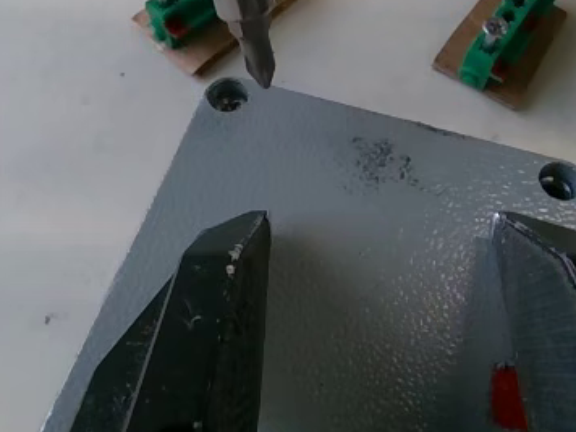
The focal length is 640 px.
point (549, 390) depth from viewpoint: 7.4 centimetres.
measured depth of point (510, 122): 18.0 centimetres.
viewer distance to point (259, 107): 11.6 centimetres.
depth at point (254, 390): 8.4 centimetres.
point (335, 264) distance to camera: 10.1 centimetres.
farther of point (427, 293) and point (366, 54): Point (366, 54).
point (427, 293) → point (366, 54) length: 11.3 centimetres.
